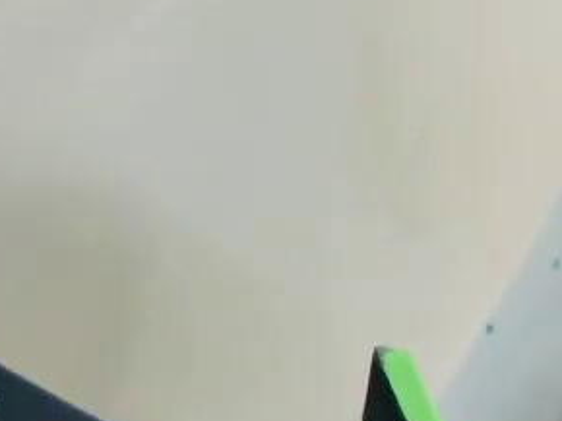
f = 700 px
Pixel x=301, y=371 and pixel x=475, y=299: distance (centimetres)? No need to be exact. 14
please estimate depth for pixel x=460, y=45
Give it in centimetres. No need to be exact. 45
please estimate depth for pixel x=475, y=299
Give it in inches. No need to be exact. 19
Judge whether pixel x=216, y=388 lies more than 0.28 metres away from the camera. yes
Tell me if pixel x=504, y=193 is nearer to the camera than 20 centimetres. no
